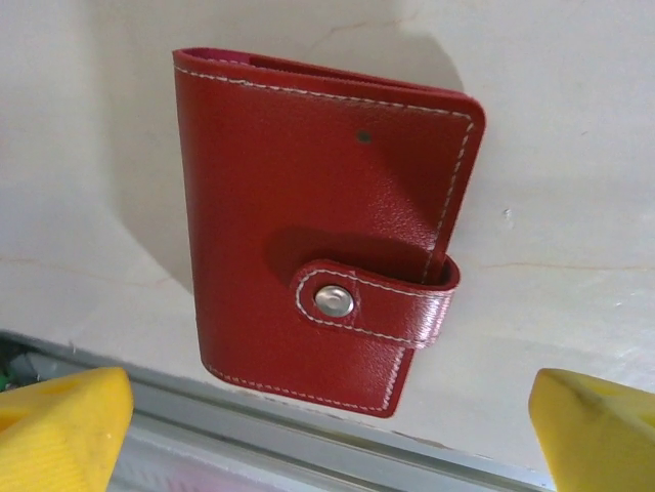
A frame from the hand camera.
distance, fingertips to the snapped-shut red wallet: 4 centimetres
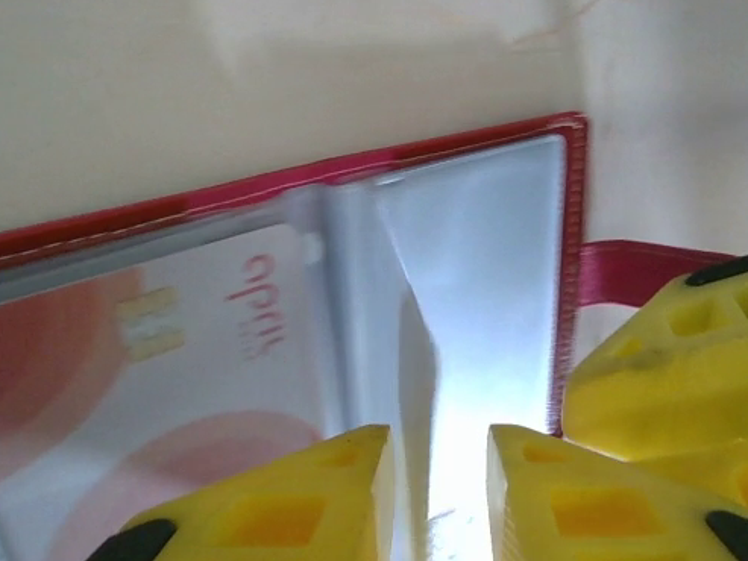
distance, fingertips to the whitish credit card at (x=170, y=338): 5 centimetres
